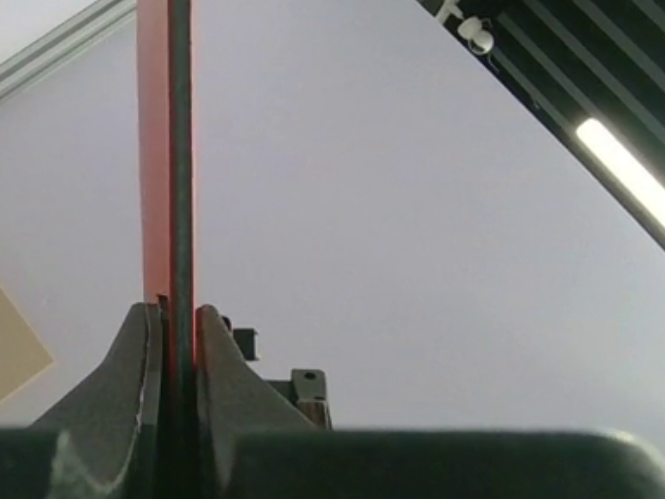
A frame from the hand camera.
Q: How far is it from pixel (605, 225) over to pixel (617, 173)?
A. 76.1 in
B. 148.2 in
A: A
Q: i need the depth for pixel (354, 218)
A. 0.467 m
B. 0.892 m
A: B
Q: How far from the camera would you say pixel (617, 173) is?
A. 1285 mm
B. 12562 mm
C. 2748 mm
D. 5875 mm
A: C
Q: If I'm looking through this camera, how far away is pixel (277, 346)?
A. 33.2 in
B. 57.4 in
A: A
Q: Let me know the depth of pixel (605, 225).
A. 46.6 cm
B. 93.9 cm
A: B
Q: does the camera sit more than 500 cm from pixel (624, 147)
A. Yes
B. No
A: B
